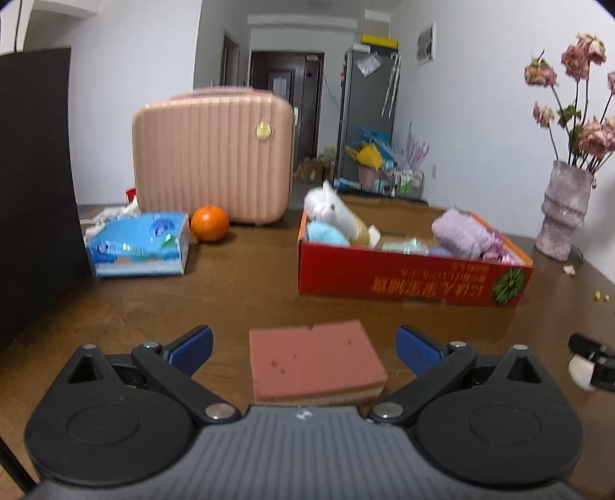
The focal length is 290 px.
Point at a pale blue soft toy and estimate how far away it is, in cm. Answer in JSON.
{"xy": [319, 231], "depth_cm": 33.1}
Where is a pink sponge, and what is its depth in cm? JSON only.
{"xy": [325, 365], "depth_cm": 20.8}
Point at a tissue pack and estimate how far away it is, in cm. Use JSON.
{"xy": [150, 244], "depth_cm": 33.7}
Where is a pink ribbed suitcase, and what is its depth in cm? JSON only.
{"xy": [218, 146], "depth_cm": 45.1}
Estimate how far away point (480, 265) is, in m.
0.309
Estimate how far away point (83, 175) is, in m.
2.506
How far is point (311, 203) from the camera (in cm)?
36.9
